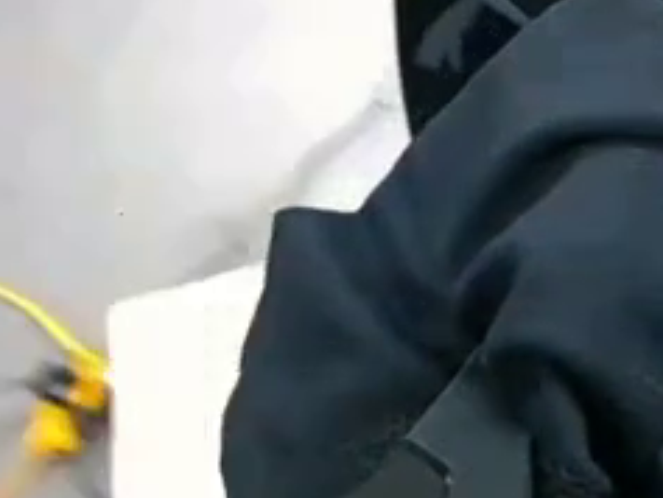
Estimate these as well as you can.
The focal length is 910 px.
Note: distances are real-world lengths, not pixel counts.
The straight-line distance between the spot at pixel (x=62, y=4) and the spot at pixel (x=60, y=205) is 0.36 m.
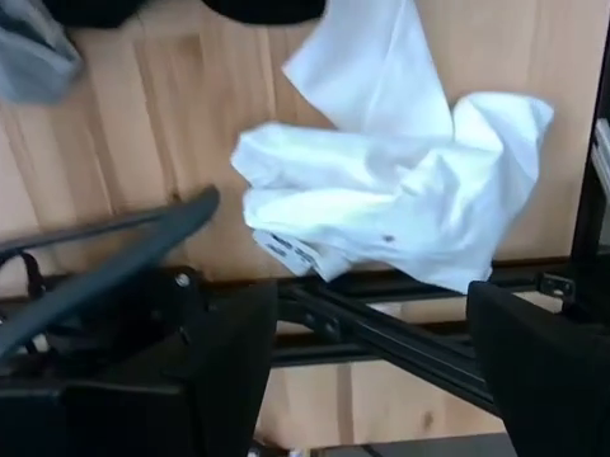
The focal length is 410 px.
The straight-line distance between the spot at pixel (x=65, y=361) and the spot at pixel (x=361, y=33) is 0.26 m.
